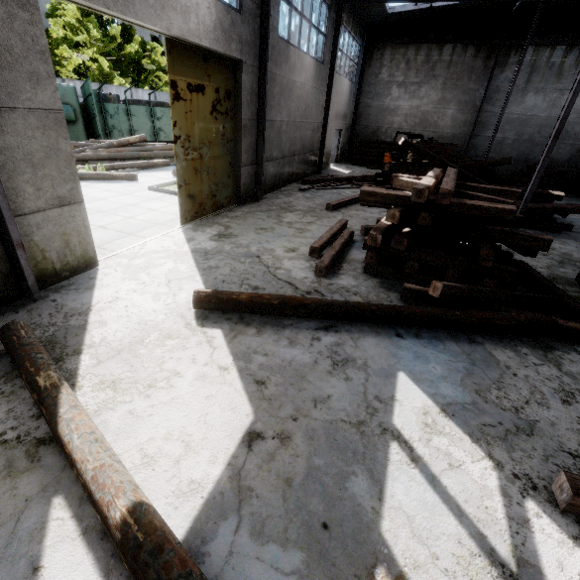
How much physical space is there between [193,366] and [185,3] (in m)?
7.19

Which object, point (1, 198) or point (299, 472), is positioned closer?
point (299, 472)

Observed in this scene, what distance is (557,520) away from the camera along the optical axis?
2.62 meters

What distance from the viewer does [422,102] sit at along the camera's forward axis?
21896 millimetres

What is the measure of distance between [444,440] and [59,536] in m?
3.35

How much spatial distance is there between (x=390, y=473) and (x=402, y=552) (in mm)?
605

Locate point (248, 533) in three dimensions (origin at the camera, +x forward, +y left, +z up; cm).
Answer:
(229, 31, -181)

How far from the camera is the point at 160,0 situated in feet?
19.2

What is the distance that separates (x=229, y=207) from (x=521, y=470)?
936 centimetres

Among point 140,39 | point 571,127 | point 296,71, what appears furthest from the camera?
point 140,39

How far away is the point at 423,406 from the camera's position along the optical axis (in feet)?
11.7

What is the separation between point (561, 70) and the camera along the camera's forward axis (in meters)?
19.1

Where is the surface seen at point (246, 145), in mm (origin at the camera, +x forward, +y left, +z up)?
(9979, 1383, 4489)

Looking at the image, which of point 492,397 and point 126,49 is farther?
point 126,49

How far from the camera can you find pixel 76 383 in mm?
3377

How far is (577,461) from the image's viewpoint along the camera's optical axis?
313 centimetres

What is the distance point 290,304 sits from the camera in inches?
186

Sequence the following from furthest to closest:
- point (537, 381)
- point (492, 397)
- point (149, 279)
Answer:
point (149, 279) → point (537, 381) → point (492, 397)

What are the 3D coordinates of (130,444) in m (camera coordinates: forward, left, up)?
(2.81, 1.46, -1.42)

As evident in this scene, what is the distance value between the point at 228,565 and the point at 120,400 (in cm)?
191

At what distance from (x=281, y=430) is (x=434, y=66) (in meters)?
25.4

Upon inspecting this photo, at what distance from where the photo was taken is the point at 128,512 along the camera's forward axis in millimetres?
2070

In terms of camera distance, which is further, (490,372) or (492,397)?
(490,372)
